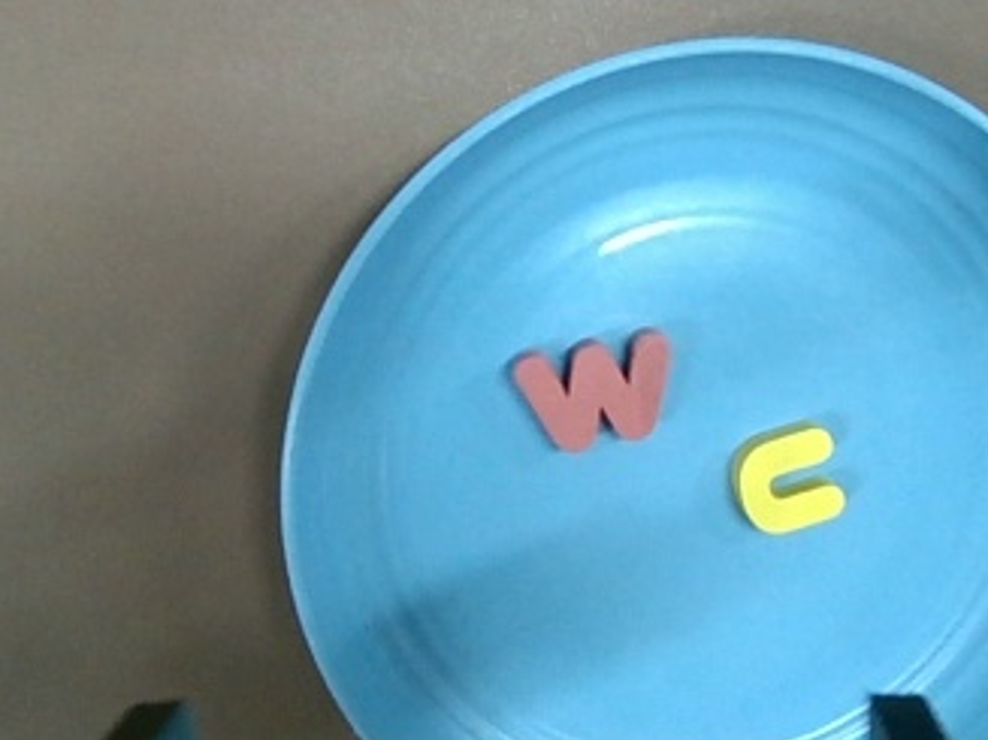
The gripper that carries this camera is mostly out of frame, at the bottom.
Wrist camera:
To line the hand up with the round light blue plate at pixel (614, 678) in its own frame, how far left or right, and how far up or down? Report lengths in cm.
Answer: right 1.3 / down 4.5
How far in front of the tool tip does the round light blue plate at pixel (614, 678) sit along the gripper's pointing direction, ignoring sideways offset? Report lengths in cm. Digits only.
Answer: 11.0
